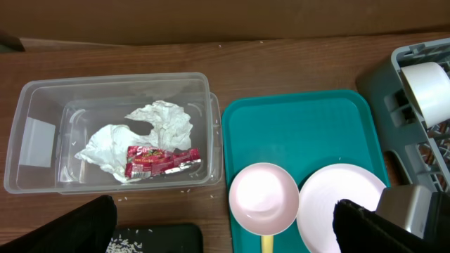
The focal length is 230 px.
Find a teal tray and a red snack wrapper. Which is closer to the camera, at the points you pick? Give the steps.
Teal tray: pixel (304, 132), depth ≈ 46.5 cm
Red snack wrapper: pixel (152, 161), depth ≈ 42.2 cm
Comparison: 42.2 < 46.5
Closer: red snack wrapper
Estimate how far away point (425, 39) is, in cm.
52.9
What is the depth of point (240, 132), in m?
0.465
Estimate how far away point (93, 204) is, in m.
0.081
